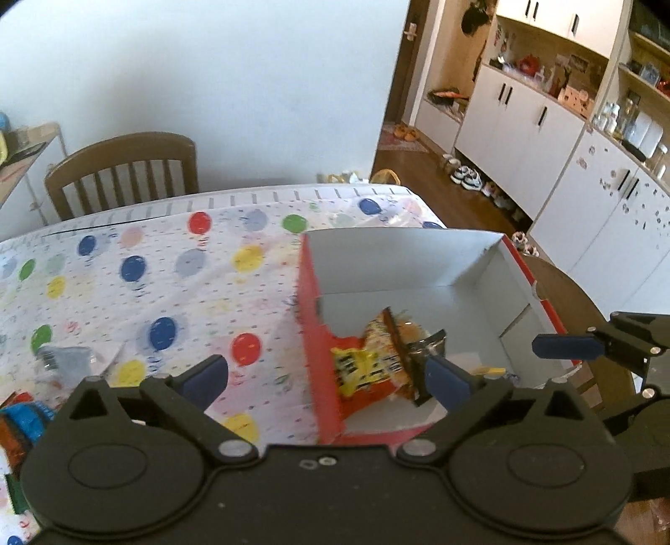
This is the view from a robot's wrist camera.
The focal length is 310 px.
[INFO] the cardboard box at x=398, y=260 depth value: 38.0 centimeters
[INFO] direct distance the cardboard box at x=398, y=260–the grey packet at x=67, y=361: 42.5 centimeters
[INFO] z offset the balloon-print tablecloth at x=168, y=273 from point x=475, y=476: 34.4 centimeters
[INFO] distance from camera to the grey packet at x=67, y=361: 26.0 centimeters
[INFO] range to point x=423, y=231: 35.2 centimeters
